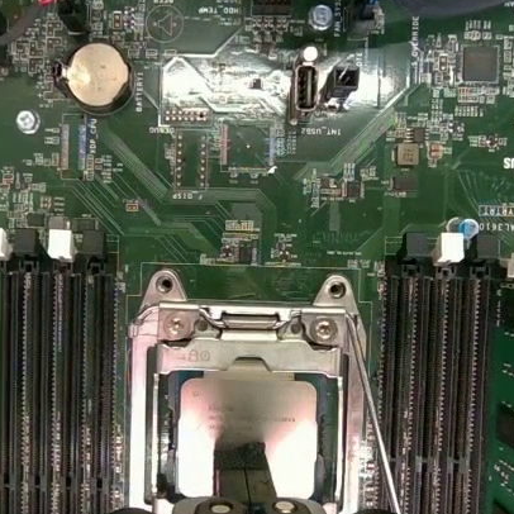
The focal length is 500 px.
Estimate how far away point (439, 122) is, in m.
0.161
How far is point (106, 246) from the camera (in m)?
0.165
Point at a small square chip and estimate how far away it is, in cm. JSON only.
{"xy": [481, 60], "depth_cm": 16.0}
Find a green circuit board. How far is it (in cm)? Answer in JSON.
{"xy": [199, 180], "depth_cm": 16.3}
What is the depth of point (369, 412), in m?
0.162
